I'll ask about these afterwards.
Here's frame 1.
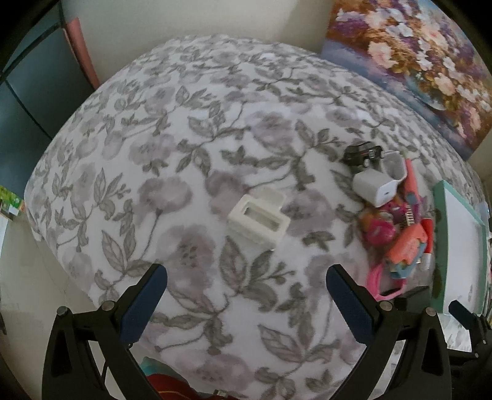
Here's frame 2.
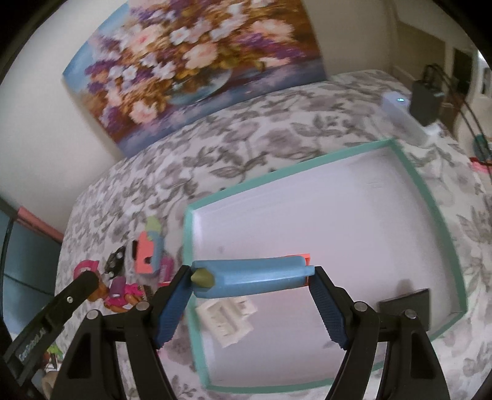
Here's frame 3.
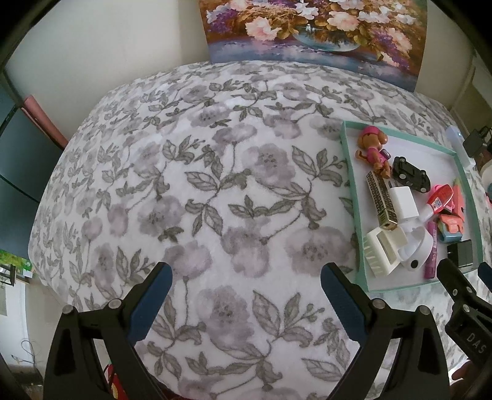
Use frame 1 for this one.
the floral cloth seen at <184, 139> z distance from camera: 9.0 inches
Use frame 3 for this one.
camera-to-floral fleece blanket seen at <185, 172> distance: 10.2 inches
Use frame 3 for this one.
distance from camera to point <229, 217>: 8.8 inches
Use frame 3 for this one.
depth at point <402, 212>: 6.5 inches
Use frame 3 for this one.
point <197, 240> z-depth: 8.6 inches
